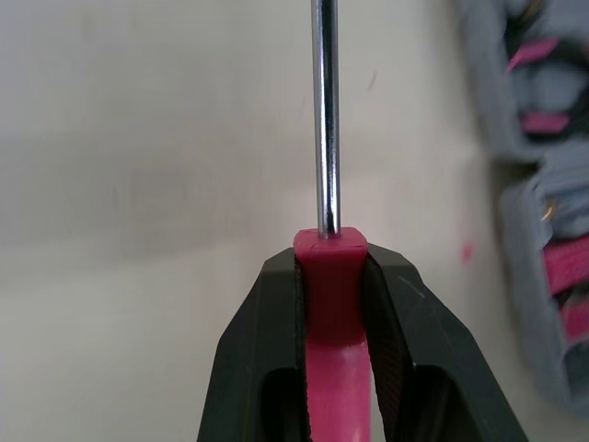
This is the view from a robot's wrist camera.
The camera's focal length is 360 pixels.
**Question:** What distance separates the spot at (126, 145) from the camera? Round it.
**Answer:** I'd say 13 centimeters.

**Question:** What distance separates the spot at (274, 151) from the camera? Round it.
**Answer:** I'd say 14 centimeters.

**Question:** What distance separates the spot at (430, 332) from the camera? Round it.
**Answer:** I'd say 6 centimeters.

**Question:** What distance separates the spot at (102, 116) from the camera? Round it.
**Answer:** I'd say 12 centimeters.

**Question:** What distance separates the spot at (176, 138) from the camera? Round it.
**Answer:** I'd say 13 centimeters.

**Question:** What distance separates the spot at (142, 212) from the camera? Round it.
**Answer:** I'd say 13 centimeters.

